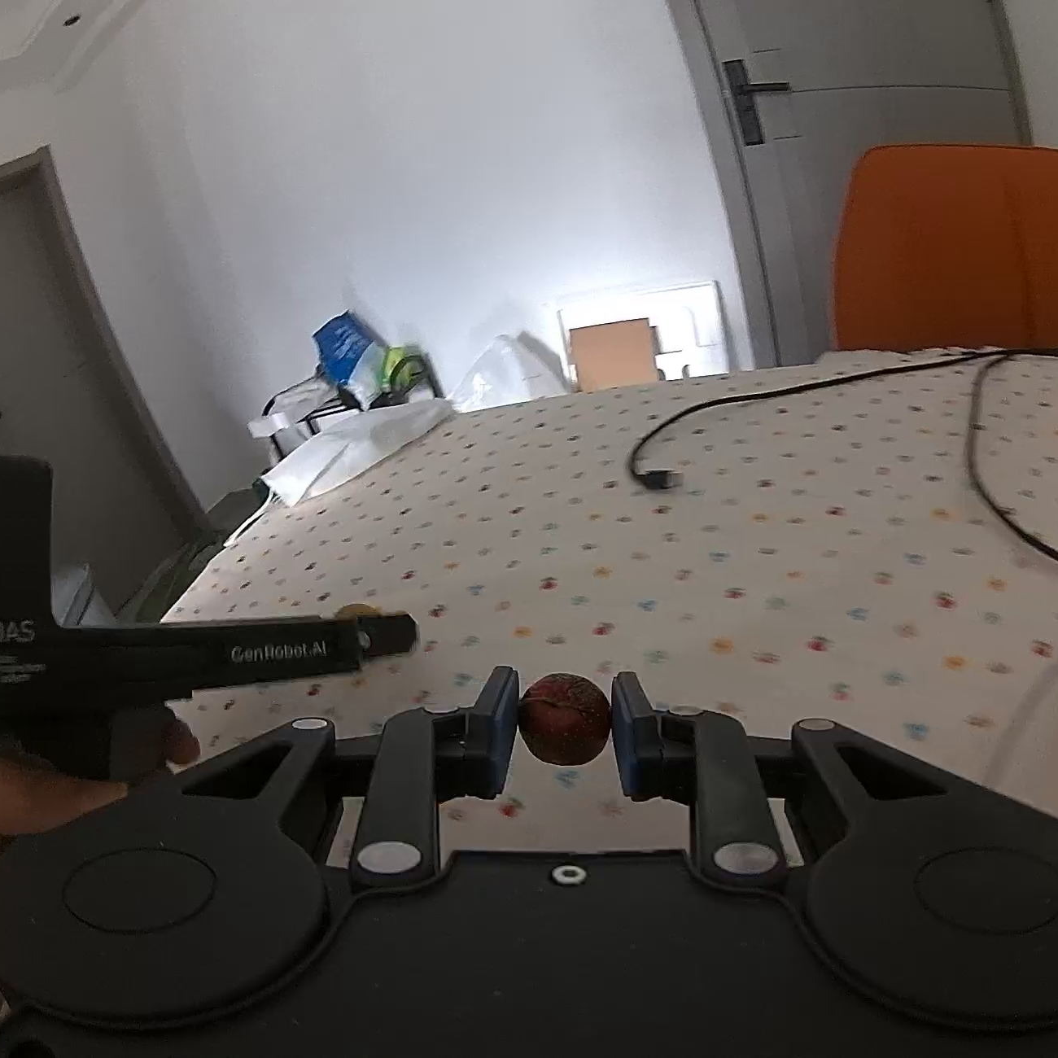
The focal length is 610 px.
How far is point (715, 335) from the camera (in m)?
1.587
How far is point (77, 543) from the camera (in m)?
1.925
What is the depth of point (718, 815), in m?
0.066
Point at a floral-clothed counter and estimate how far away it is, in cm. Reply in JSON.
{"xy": [797, 522], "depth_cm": 27.7}
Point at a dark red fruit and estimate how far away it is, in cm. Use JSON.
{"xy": [565, 729], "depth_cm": 11.9}
